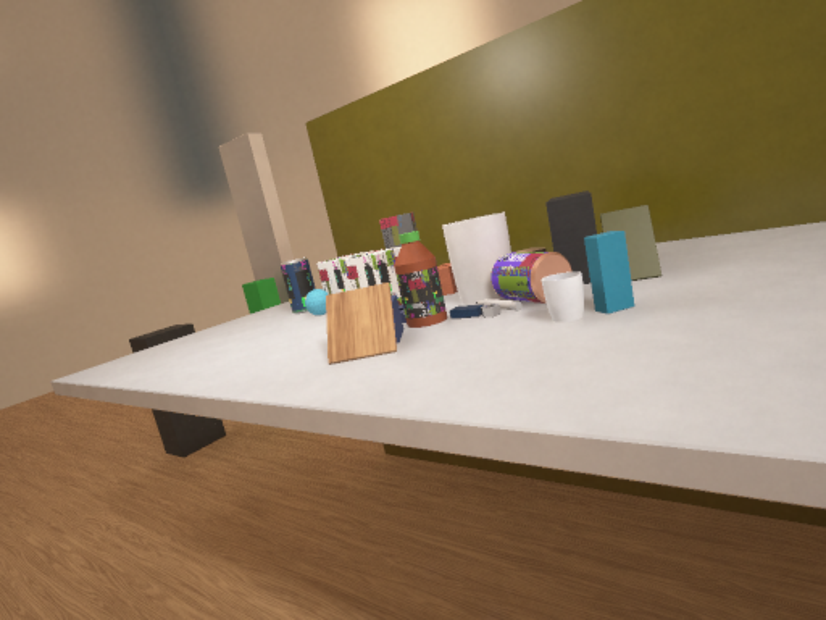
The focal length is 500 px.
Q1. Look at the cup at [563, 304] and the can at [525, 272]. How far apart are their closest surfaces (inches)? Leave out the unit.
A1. 2.2

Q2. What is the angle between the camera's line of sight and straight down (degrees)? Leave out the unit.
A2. 80

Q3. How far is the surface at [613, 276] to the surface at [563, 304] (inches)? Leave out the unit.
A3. 2.7

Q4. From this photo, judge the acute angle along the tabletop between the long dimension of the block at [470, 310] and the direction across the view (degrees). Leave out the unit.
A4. 31

